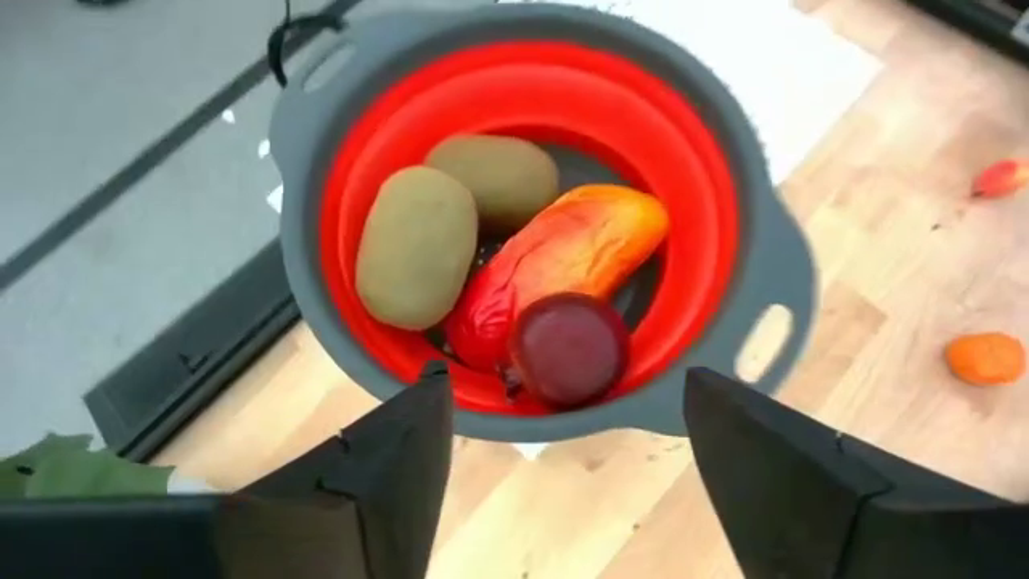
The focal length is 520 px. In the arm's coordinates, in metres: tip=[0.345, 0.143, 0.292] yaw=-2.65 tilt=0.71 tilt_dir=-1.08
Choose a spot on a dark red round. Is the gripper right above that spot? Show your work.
Dark red round: at (566, 344)
Where the gripper would land: (548, 426)
Offset right in the image ≈ 0.007 m
Offset up in the image ≈ 0.028 m
Image right, in the arm's axes = (cos(yaw), sin(yaw)) = (cos(-2.65), sin(-2.65)) = (-0.882, -0.472)
Image up, in the arm's axes = (-sin(yaw), cos(yaw)) = (0.472, -0.882)
Move = offset right × image right + offset up × image up = 0.007 × (-0.882, -0.472) + 0.028 × (0.472, -0.882) = (0.007, -0.028) m
New position = tip + move = (0.345, 0.143) + (0.007, -0.028) = (0.352, 0.115) m
Length of the move = √(0.007² + (-0.028)²) = 0.029 m
Lined up (within 0.02 m)? 0.029 ≥ 0.02, so no
